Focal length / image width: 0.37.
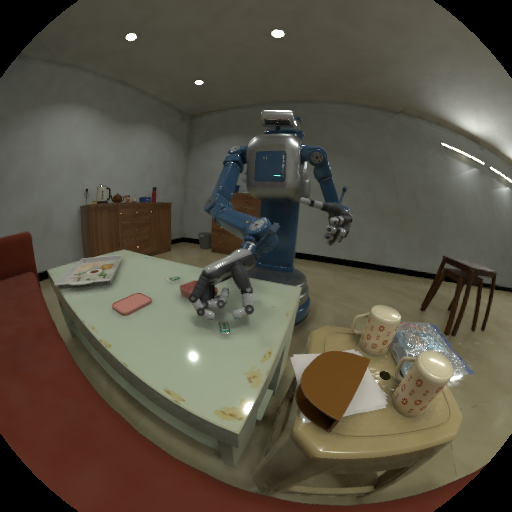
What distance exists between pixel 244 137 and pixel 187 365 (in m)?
3.392

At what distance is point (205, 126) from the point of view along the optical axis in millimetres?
3007

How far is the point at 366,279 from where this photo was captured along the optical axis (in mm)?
2124

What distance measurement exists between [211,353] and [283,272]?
100.5cm

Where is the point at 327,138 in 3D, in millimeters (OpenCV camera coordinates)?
(1112, -1827, 2376)

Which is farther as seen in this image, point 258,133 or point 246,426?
point 258,133

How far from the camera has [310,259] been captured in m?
2.880

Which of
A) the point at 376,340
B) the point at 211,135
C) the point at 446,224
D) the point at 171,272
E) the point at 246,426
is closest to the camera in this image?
the point at 246,426

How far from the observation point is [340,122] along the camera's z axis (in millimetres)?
2228

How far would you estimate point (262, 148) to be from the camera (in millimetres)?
952

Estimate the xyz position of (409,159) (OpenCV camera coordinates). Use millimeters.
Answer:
(2401, -1509, 1960)

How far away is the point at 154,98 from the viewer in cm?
205.4

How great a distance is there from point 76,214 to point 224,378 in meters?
2.617

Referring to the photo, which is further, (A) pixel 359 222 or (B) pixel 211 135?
(B) pixel 211 135

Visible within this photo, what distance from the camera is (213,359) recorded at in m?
0.329

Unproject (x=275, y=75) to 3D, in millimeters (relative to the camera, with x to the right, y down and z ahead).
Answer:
(268, -2483, 1721)

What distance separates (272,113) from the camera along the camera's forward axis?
0.900 metres

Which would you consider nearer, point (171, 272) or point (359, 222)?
point (171, 272)

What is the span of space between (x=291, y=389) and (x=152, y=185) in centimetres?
328.4

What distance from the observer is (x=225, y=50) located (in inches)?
47.74

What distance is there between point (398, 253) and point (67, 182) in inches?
184.65

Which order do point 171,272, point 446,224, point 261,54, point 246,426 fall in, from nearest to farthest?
1. point 246,426
2. point 171,272
3. point 261,54
4. point 446,224

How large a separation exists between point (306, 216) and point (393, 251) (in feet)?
4.985
